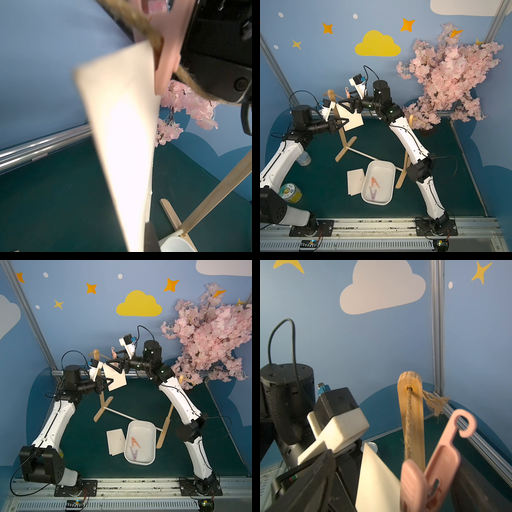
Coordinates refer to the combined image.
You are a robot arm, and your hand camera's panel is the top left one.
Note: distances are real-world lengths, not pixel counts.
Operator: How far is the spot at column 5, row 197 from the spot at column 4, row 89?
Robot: Approx. 0.234 metres.
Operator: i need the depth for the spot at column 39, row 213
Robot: Approx. 0.382 metres.
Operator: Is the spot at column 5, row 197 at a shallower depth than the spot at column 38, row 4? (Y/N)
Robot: N.
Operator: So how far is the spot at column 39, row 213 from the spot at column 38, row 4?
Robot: Approx. 0.419 metres.
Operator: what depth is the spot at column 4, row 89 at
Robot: Approx. 0.362 metres.
